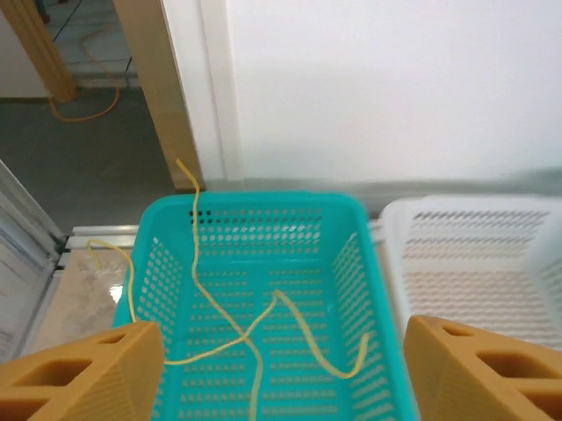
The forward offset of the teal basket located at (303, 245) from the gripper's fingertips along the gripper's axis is 32.7 cm.
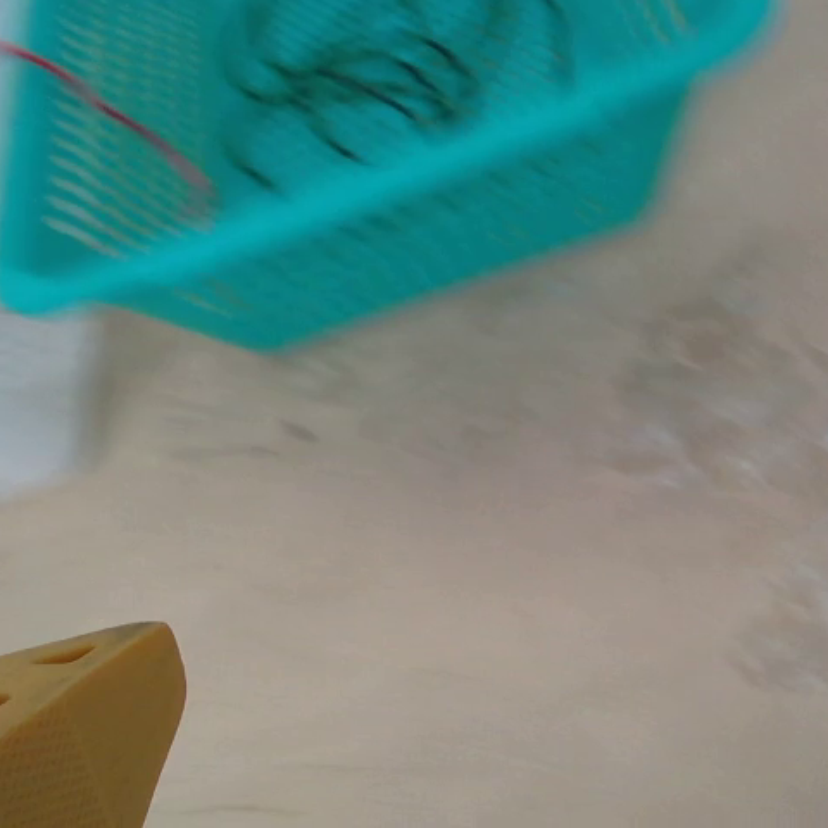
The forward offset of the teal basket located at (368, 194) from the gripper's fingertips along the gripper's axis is 13.0 cm.
